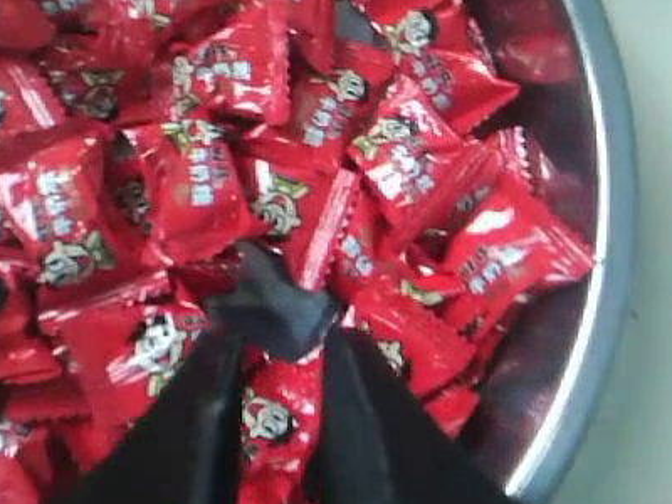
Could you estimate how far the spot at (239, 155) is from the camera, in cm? It's about 19.3 centimetres away.
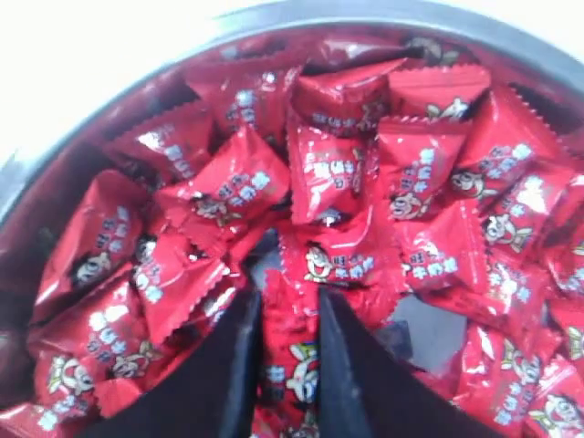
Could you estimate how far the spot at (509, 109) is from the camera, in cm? It's about 13.9 centimetres away.
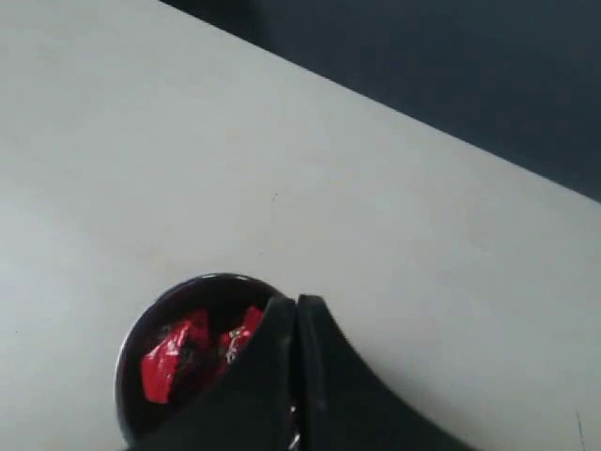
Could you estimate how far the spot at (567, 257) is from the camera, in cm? It's about 25.5 centimetres away.
